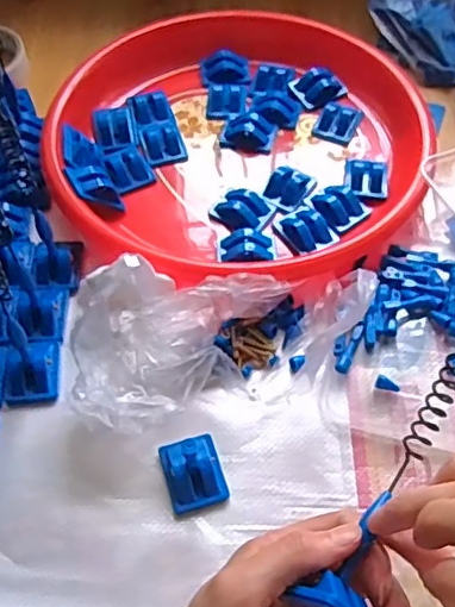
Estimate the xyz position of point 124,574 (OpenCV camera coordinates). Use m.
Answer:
(-0.058, 0.153, 0.380)

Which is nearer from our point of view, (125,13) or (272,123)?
(272,123)

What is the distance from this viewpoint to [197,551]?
0.386m

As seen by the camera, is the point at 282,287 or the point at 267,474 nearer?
the point at 267,474

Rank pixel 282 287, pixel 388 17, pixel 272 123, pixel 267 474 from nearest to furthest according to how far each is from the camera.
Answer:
pixel 267 474
pixel 282 287
pixel 272 123
pixel 388 17

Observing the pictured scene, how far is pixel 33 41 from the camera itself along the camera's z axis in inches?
27.18

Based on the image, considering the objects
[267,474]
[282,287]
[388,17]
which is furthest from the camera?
[388,17]

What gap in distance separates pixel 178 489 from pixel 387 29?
47.9 centimetres

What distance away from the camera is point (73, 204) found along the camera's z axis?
20.20 inches

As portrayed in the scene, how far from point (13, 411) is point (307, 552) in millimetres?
246

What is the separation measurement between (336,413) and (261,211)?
0.574 ft

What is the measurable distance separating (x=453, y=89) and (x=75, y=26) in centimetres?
36.9

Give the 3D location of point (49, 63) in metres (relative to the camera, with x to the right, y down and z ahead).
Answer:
(-0.164, -0.221, 0.668)

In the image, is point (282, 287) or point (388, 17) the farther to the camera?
point (388, 17)

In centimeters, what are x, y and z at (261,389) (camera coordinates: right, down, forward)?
(2.3, 5.8, 45.1)

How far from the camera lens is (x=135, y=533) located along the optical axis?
0.393m

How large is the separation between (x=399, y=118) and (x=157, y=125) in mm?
202

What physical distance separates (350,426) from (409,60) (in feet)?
1.241

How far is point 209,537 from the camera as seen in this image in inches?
15.36

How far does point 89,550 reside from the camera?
38.7 centimetres

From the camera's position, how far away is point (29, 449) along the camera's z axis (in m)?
0.426

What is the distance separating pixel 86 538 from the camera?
0.391m

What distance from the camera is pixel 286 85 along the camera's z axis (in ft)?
2.049
